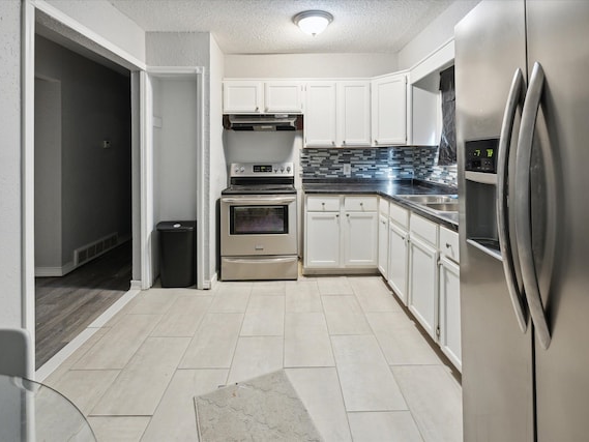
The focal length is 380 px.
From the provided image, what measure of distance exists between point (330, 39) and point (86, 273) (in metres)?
3.69

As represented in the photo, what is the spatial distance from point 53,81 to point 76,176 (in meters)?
1.07

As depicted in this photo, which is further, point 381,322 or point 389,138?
point 389,138

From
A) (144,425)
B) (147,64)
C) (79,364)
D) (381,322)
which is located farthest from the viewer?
(147,64)

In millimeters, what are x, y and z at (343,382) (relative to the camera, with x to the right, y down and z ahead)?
(270, 895, 2094)

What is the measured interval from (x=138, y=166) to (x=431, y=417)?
126 inches

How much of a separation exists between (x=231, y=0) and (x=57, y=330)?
112 inches

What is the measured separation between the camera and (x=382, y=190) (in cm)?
388

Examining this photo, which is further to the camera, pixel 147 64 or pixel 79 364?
pixel 147 64

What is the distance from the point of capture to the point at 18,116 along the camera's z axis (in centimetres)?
174

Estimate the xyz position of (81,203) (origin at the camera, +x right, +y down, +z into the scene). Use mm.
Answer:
(-2609, -216, 4614)

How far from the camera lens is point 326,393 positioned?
199 cm

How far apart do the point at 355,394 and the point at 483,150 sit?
1.40m

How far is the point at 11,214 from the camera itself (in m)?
1.70

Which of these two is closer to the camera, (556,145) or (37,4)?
(556,145)

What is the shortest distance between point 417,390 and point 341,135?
2.90m

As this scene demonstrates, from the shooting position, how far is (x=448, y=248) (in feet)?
7.01

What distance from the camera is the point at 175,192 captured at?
13.1 feet

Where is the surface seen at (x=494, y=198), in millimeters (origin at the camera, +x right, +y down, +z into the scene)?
(712, -81, 1346)

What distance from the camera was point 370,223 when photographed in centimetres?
398

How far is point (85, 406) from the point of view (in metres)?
1.89

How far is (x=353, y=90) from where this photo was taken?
416cm

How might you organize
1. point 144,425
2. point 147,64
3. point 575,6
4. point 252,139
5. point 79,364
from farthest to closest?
point 252,139 > point 147,64 > point 79,364 > point 144,425 > point 575,6
